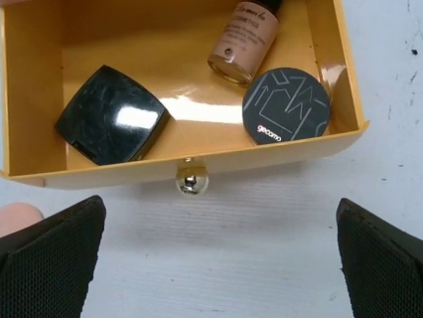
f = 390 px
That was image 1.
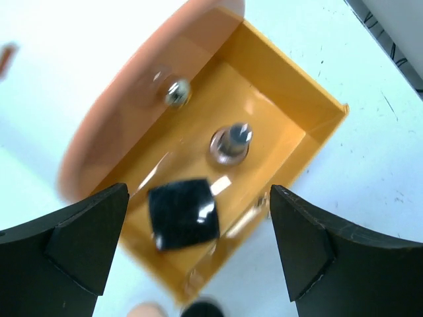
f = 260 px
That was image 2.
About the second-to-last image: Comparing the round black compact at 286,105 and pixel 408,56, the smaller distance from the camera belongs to the round black compact at 286,105.
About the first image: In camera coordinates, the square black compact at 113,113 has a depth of 0.29 metres.
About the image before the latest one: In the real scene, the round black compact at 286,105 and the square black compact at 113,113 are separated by 0.13 metres, point to point.
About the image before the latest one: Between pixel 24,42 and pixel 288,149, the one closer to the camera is pixel 288,149.
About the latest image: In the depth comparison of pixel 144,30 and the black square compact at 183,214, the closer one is pixel 144,30.
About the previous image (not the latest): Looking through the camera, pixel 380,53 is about 0.39 metres away.
